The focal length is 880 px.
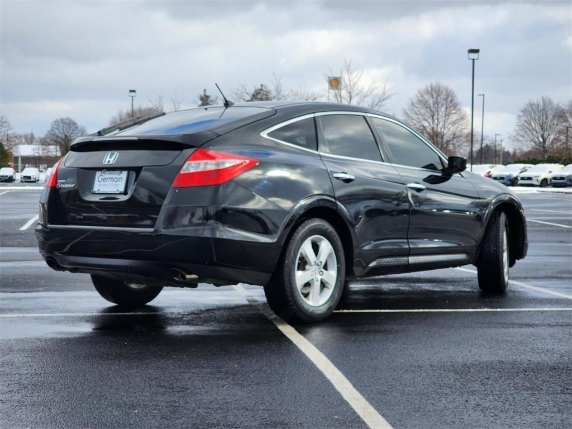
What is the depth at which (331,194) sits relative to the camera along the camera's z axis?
21.4ft

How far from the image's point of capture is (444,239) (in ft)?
25.3

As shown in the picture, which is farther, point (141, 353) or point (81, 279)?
point (81, 279)

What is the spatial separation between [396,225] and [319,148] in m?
0.99

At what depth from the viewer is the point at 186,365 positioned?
5.16m

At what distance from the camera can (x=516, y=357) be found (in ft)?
17.8

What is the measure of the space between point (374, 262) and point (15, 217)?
14.4m

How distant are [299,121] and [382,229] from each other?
3.65 ft

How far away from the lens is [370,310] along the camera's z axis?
24.0 ft

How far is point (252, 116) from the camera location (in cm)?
646

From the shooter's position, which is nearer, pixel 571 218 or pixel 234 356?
pixel 234 356

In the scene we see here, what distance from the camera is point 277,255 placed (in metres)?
6.11

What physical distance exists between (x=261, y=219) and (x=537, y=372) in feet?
6.78

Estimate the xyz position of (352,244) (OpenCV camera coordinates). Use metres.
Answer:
(0.51, 0.23, 6.78)

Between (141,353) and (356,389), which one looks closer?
(356,389)

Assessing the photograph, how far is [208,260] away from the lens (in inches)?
229

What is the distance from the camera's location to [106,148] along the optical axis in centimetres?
624

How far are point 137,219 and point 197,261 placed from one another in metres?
0.51

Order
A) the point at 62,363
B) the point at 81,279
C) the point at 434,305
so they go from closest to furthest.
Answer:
the point at 62,363
the point at 434,305
the point at 81,279

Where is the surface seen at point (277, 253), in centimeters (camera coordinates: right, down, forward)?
(-6, 27, 611)

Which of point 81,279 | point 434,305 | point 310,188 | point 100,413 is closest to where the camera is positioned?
point 100,413

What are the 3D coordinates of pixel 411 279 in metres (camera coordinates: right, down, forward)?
(1.36, 0.70, 9.52)

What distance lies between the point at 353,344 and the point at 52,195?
2.45m
